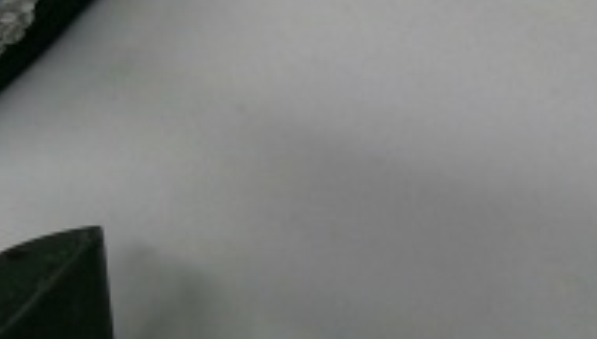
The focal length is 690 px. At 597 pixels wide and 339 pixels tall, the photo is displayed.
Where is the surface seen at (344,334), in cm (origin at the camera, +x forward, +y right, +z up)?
(9.9, 0.7, -2.4)

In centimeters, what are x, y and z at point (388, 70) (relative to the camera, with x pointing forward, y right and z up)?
(12.0, 1.6, 1.7)

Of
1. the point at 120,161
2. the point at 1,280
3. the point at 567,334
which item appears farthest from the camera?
the point at 120,161

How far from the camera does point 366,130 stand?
4.50 inches

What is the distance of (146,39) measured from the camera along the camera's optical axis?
0.420ft

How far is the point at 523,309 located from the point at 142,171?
0.064 meters

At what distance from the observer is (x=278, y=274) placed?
104 mm

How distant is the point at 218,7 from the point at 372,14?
0.093 feet

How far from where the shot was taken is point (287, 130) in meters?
0.116

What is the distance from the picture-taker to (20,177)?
0.384 feet

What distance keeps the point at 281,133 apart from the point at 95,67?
3.6 centimetres

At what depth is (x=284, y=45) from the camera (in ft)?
0.407

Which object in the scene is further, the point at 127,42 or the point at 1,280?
the point at 127,42

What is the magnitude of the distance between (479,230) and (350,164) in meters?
0.023

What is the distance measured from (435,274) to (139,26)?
7.0 cm

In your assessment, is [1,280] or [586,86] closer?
[1,280]

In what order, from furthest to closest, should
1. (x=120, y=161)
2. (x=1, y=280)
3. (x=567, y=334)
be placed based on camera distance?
(x=120, y=161) → (x=567, y=334) → (x=1, y=280)

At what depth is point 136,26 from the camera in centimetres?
12.9

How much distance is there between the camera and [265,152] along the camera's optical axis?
11.4 centimetres

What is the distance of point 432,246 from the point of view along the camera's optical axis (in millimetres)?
104

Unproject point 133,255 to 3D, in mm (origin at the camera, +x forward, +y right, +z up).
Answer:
(108, -25, -13)
